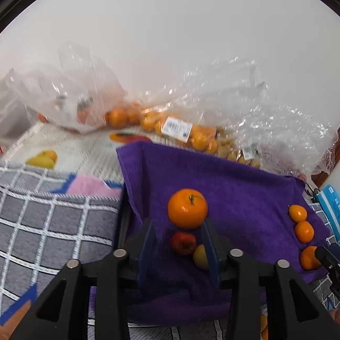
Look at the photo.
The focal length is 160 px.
The z-distance from the camera to the small red fruit @ 182,242 is 13.3 centimetres.
The z-distance from the camera to the orange @ 187,208 is 15.0 centimetres.
The z-distance from the camera to point 209,47 is 28.1 centimetres.
The z-distance from the camera to the purple towel @ 246,188 is 25.5 centimetres.
The z-distance from the camera to the small yellow fruit @ 199,256 is 12.8 centimetres.
The z-distance from the camera to point 189,91 is 29.9 centimetres.
Of point 148,211 and point 213,165, the shallower in depth is point 148,211.
